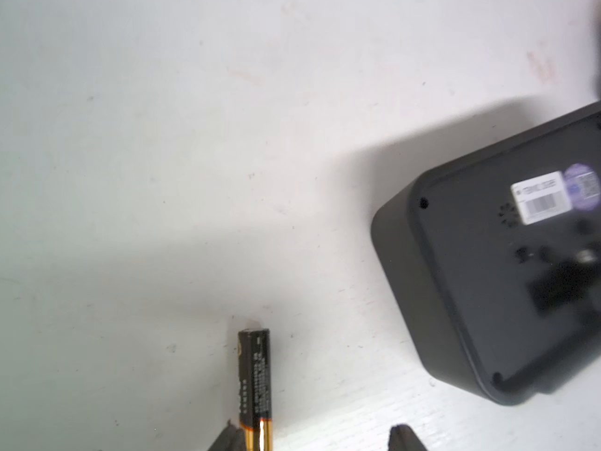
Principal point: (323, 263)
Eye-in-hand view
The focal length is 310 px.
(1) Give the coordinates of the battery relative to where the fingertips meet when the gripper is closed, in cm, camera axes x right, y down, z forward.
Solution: (-2.7, 0.1, 3.5)
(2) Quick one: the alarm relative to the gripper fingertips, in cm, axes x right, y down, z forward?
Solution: (9.8, -5.2, 5.0)
